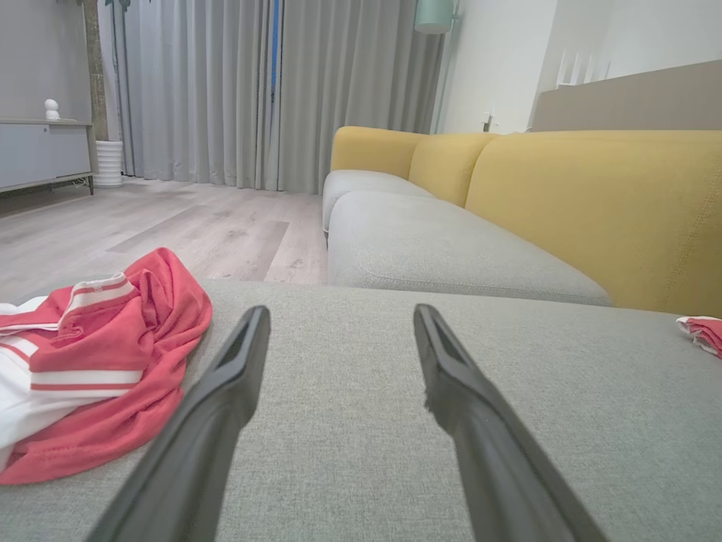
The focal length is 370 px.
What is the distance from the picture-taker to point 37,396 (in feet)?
0.64

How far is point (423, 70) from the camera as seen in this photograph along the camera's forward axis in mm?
3576

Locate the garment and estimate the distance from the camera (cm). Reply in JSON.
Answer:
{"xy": [62, 369], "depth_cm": 20.3}

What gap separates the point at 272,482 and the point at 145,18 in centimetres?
423.9

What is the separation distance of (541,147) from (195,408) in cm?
139.0

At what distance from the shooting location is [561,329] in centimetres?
44.4

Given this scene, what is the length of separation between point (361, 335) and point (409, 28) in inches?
152.01

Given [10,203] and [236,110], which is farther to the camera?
[236,110]

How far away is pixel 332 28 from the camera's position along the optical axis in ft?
11.09

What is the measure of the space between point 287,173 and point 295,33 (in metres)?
1.24

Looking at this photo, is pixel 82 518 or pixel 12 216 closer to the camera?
pixel 82 518

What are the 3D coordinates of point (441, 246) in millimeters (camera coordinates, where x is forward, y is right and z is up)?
(834, 180, 53)

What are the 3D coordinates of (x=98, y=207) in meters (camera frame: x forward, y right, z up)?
(2.261, -1.688, 0.412)

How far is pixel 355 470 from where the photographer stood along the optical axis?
0.729 ft

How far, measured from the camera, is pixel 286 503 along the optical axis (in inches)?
7.74

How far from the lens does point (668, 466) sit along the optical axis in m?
0.26

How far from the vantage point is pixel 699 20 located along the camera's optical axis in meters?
1.30
